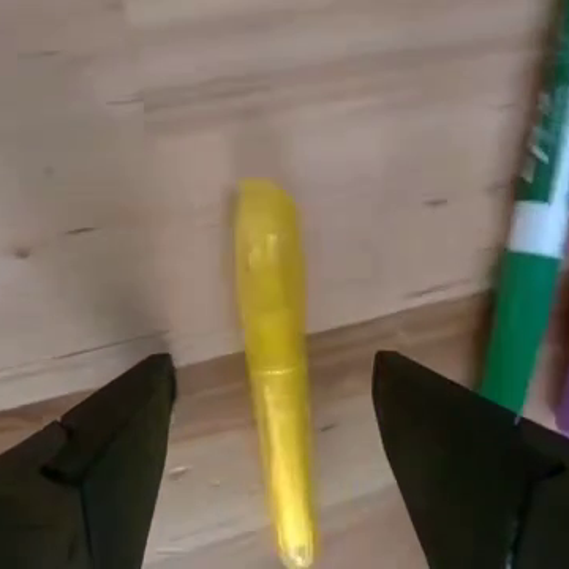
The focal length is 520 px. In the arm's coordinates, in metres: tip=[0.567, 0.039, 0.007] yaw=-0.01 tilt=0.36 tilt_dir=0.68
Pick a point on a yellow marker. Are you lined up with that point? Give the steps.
Yellow marker: pixel (267, 236)
Spot straight below the gripper: (276, 371)
Gap right in the image: about -0.003 m
Gap up in the image: about 0.029 m
Image right, in the arm's axes = (cos(yaw), sin(yaw)) = (cos(-0.01), sin(-0.01)) = (1.000, -0.010)
Image up, in the arm's axes = (-sin(yaw), cos(yaw)) = (0.010, 1.000)
Move = gap right * image right + gap up * image up = -0.003 * (1.000, -0.010) + 0.029 * (0.010, 1.000) = (-0.003, 0.029) m
Goal = tip + move = (0.567, 0.039) + (-0.003, 0.029) = (0.564, 0.068) m
Length of the move = sqrt((-0.003)^2 + 0.029^2) = 0.029 m
Lined up (within 0.02 m)? 0.029 >= 0.02, so no
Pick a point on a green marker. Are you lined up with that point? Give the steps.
Green marker: pixel (547, 184)
Spot straight below the gripper: (276, 371)
Gap right in the image: about 0.064 m
Gap up in the image: about 0.041 m
Image right, in the arm's axes = (cos(yaw), sin(yaw)) = (cos(-0.01), sin(-0.01)) = (1.000, -0.010)
Image up, in the arm's axes = (-sin(yaw), cos(yaw)) = (0.010, 1.000)
Move = gap right * image right + gap up * image up = 0.064 * (1.000, -0.010) + 0.041 * (0.010, 1.000) = (0.064, 0.040) m
Goal = tip + move = (0.567, 0.039) + (0.064, 0.040) = (0.631, 0.079) m
Length of the move = sqrt(0.064^2 + 0.040^2) = 0.075 m
Lined up (within 0.02 m)? 0.075 >= 0.02, so no
